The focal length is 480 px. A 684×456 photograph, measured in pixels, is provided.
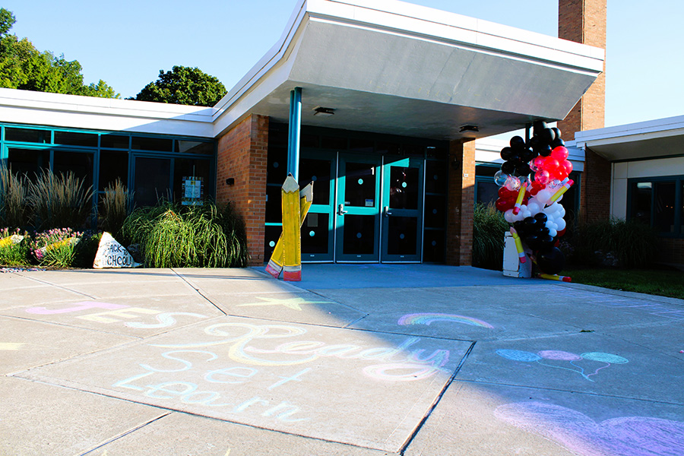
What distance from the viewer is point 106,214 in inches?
378

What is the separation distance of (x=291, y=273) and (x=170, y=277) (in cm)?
187

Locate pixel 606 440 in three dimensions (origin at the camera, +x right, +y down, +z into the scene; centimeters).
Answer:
(125, 101, 227)

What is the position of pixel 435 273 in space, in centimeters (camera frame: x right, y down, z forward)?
(175, 86, 898)

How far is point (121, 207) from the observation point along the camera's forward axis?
31.7 feet

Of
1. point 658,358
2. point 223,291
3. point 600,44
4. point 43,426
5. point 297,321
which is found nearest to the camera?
point 43,426

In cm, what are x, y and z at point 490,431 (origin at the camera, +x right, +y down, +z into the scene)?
(73, 100, 235)

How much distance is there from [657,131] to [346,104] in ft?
30.6

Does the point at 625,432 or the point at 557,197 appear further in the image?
the point at 557,197

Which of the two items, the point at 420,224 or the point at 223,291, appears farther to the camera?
the point at 420,224

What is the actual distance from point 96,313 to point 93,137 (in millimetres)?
7339

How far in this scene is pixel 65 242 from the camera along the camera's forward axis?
834 centimetres

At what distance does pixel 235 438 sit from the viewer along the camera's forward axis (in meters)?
2.20

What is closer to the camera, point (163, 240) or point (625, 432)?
point (625, 432)

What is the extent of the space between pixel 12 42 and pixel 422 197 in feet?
120

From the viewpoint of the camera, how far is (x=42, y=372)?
2.99 metres

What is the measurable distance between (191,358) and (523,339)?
2.80 meters

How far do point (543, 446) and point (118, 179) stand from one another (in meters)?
10.3

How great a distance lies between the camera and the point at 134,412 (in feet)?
8.00

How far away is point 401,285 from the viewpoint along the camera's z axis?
717 cm

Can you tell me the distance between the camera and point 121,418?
7.74ft

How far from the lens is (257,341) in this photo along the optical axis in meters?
3.87

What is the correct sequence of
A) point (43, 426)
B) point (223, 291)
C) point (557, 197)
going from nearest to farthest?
1. point (43, 426)
2. point (223, 291)
3. point (557, 197)
